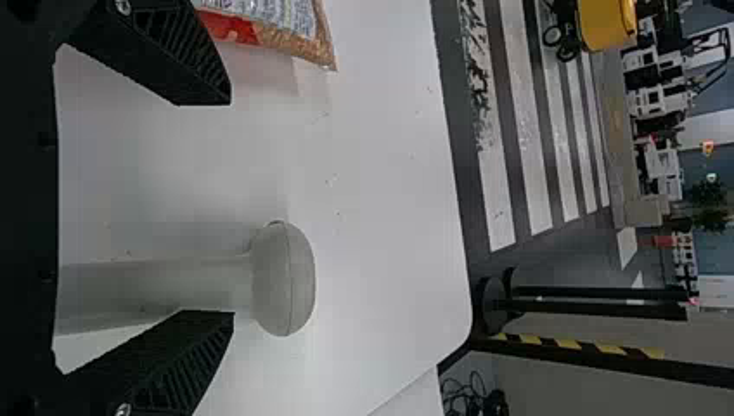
Query: What's the distance from my viewpoint to the grey scanner @ (x=284, y=278)?
Result: 0.20 metres
Query: What's the distance from my viewpoint to the spot at pixel (x=677, y=397)?
Result: 1.63 metres
Query: What's the distance from my viewpoint to the spot at pixel (x=490, y=137)?
Result: 2.46 metres
Query: What's the distance from my viewpoint to the spot at pixel (x=534, y=222)?
Result: 2.89 metres
Query: What's the distance from my viewpoint to the spot at pixel (x=127, y=92)?
Result: 0.22 metres
